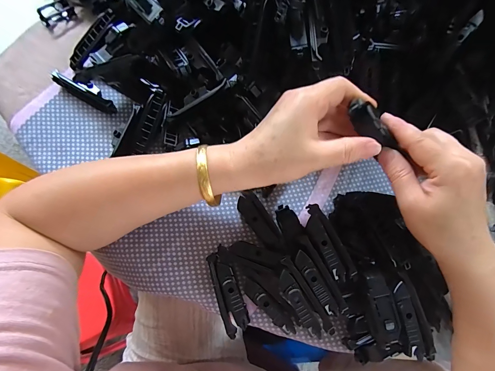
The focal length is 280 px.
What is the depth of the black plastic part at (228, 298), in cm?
26.8
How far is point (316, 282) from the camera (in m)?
0.246
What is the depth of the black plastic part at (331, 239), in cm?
25.7
